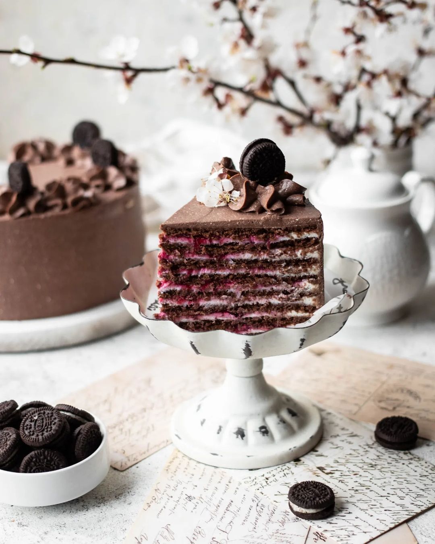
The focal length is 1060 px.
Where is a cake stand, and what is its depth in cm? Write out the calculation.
Location: (245, 388)
Endpoints: (181, 451), (344, 257)
Size in the image = sqrt((344 - 181)**2 + (451 - 257)**2) = 253 px
Actual size ~ 25.8 cm
Depth = focal length * actual size / size in the image = 1060 * 25.8 / 253 = 108.1 cm
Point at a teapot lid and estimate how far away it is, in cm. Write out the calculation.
Location: (359, 183)
Endpoints: (318, 182), (407, 189)
Size in the image = sqrt((407 - 318)**2 + (189 - 182)**2) = 89 px
Actual size ~ 10.8 cm
Depth = focal length * actual size / size in the image = 1060 * 10.8 / 89 = 128.6 cm
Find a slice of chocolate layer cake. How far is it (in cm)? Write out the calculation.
Location: (243, 250)
Endpoints: (203, 330), (282, 157)
Size in the image = sqrt((282 - 203)**2 + (330 - 157)**2) = 190 px
Actual size ~ 18.5 cm
Depth = focal length * actual size / size in the image = 1060 * 18.5 / 190 = 103.2 cm
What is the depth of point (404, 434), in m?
1.072
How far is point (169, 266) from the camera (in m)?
1.025
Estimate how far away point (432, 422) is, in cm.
112.5
